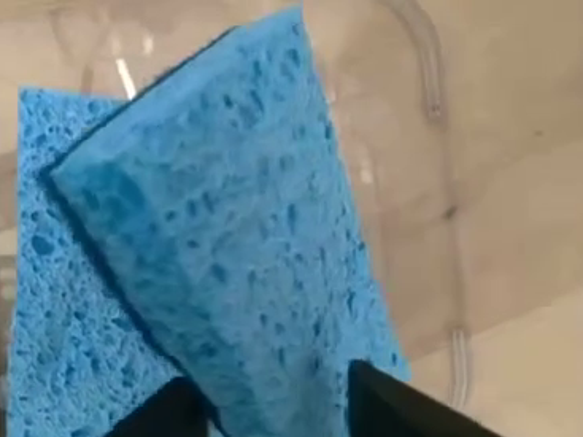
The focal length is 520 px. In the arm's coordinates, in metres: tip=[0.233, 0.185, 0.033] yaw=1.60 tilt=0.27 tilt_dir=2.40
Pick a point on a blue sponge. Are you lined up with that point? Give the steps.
Blue sponge: pixel (237, 253)
Where the gripper would land: (237, 340)
Offset right in the picture ≈ -0.010 m
Offset up in the picture ≈ 0.028 m
Picture right, in the arm's axes = (cos(yaw), sin(yaw)) = (cos(1.60), sin(1.60)) = (-0.029, 1.000)
Picture up, in the arm's axes = (-sin(yaw), cos(yaw)) = (-1.000, -0.029)
Move = offset right * picture right + offset up * picture up = -0.010 * (-0.029, 1.000) + 0.028 * (-1.000, -0.029) = (-0.028, -0.011) m
Goal = tip + move = (0.233, 0.185) + (-0.028, -0.011) = (0.205, 0.174) m
Length of the move = sqrt((-0.028)^2 + (-0.011)^2) = 0.030 m
Lined up (within 0.02 m)? 0.030 >= 0.02, so no
